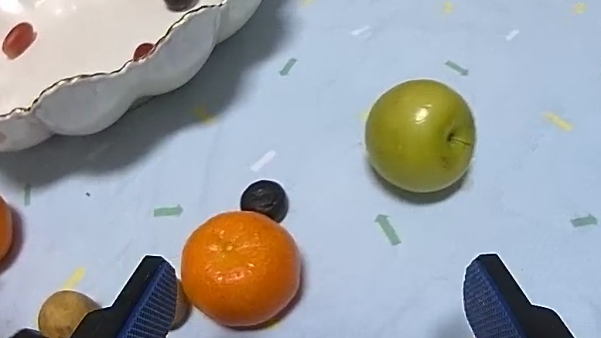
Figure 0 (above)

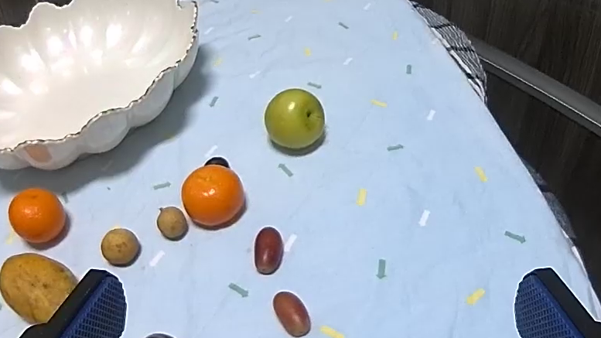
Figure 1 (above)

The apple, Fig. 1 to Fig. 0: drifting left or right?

right

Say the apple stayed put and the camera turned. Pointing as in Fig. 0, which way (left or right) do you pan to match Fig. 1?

right

